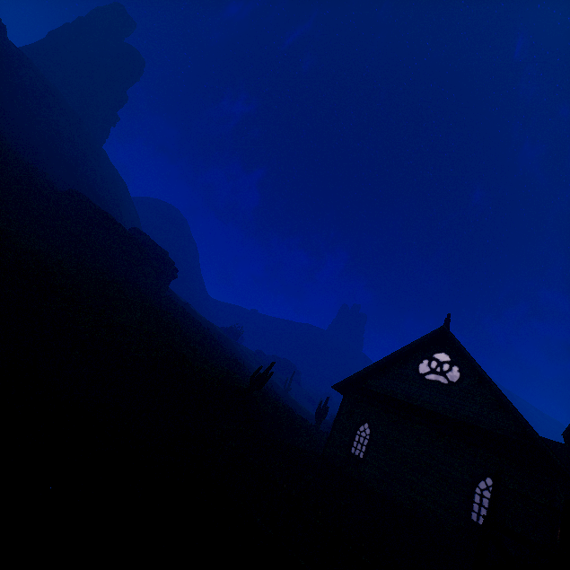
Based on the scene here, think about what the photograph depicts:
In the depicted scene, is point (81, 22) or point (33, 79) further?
point (81, 22)

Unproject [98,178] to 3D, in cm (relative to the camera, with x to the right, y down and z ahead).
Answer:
(-3517, -1999, 5422)

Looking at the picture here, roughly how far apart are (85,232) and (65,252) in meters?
5.45

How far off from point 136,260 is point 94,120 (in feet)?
150

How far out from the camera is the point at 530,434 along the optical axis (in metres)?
11.7

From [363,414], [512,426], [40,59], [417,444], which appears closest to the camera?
[512,426]

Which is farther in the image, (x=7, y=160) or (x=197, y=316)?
(x=197, y=316)

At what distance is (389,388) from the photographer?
17077mm

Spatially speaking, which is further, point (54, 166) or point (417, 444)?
point (54, 166)

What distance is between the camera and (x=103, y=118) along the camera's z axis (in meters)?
61.6

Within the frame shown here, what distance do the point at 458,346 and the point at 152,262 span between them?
120ft

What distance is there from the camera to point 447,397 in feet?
49.1

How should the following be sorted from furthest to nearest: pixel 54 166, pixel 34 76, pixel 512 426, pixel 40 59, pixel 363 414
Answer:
pixel 40 59 > pixel 34 76 > pixel 54 166 > pixel 363 414 > pixel 512 426

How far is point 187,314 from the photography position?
3953cm

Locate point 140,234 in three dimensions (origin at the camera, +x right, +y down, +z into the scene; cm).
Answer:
(-2191, -752, 4359)

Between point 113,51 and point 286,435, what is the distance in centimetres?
8435

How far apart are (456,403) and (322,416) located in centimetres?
1847

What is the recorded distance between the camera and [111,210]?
53161 mm

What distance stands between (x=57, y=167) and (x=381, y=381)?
52.1 metres

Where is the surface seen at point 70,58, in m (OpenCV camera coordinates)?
(-42.98, -45.17, 57.77)

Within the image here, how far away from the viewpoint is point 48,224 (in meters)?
24.0

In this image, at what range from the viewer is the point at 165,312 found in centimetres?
2702

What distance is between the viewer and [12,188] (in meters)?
23.9
